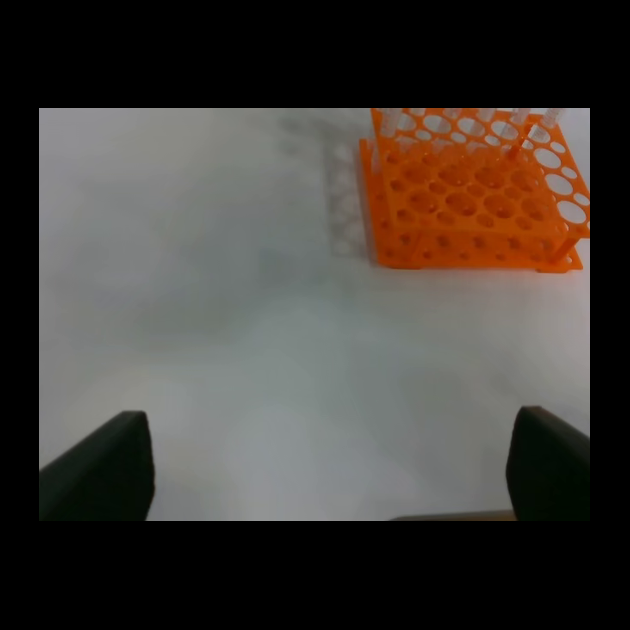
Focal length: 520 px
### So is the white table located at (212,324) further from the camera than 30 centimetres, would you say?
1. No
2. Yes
2

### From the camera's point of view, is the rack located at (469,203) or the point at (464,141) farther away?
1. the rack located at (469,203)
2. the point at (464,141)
2

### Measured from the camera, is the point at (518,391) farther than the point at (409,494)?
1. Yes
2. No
1

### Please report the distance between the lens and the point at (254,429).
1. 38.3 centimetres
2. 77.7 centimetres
1

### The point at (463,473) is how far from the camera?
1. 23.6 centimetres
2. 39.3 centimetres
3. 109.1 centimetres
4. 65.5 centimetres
2

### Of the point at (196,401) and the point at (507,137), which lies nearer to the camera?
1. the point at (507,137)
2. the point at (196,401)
2

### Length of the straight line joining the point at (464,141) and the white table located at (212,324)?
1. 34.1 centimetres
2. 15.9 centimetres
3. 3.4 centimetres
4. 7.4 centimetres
1

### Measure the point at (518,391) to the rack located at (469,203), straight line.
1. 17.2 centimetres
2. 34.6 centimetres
1

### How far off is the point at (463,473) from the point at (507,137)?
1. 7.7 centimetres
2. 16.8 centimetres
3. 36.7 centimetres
3

